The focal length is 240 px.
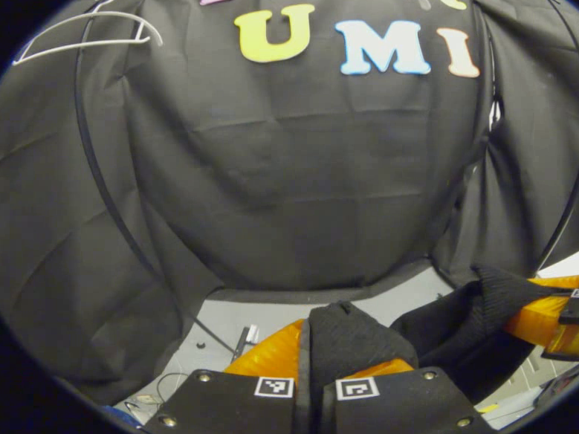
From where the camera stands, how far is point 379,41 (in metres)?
0.59

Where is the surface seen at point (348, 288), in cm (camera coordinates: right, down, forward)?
(28.6, 41.0, 110.8)

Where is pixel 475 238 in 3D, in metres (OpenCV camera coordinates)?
(0.885, 0.141, 0.887)

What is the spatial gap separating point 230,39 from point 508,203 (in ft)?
4.63

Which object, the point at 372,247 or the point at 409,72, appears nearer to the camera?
the point at 409,72

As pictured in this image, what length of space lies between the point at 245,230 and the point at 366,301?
0.66 metres

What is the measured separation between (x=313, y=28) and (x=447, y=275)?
4.543 ft

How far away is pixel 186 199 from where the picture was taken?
0.94 meters

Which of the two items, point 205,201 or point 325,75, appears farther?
point 205,201

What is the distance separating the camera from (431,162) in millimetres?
802

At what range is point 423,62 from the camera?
1.960 ft

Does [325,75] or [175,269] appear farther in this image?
[175,269]

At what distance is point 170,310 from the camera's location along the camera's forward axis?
1.01 meters

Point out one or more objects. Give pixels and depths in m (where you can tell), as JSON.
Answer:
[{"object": "white hanger", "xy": [88, 34]}, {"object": "black cloth wall", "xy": [304, 175], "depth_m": 0.889}]

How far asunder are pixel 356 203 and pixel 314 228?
20.7cm

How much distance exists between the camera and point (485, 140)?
67.1 centimetres

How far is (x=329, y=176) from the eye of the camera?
886mm

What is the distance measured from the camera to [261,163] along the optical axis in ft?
2.87
